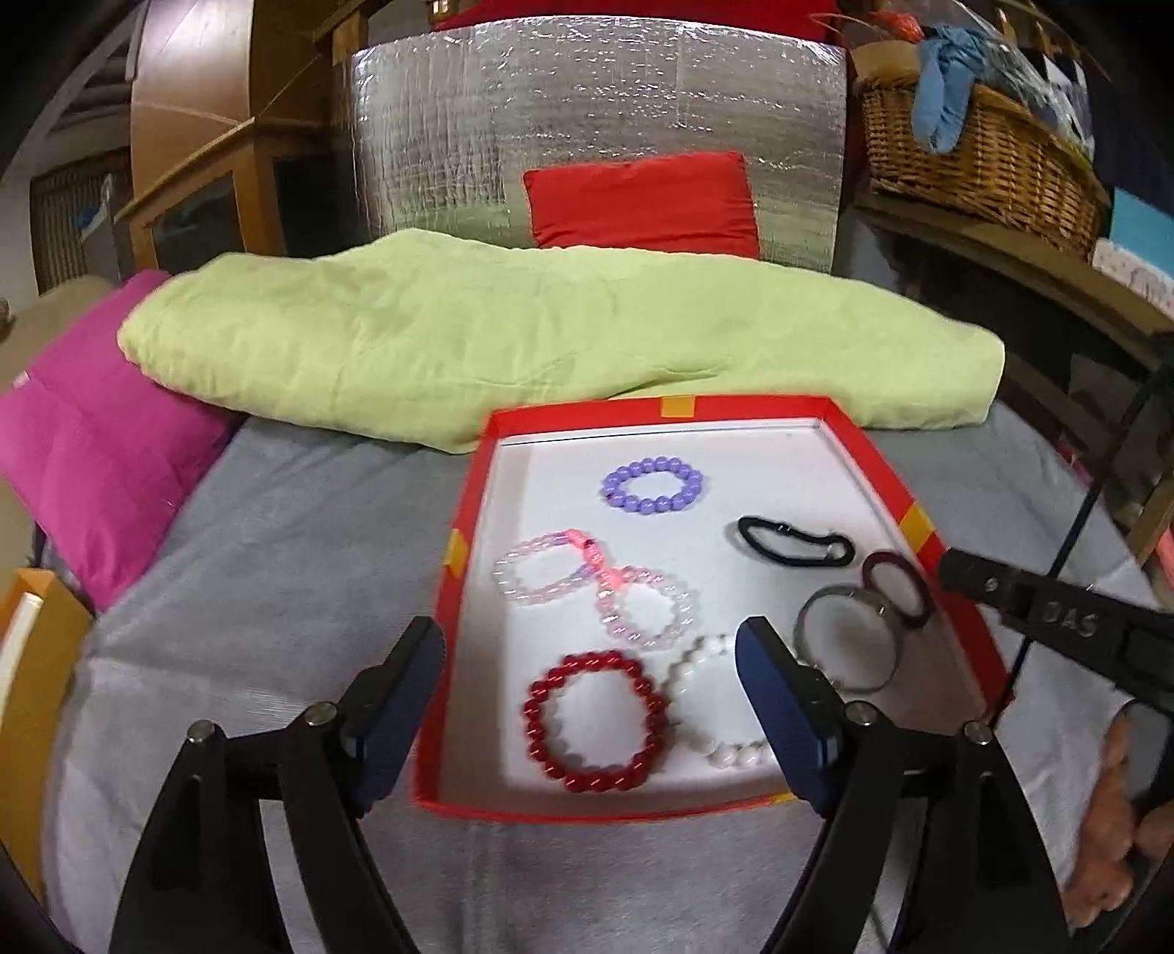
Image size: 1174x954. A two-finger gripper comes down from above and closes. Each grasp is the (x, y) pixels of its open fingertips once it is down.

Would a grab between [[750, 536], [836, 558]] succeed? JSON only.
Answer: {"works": false, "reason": "too_narrow"}

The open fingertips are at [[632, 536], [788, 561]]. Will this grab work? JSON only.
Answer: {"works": false, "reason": "slips"}

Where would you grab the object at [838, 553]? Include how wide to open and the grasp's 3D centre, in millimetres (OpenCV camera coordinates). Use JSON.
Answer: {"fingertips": [[720, 528], [864, 567]], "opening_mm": 88, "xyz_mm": [116, 24, 231]}

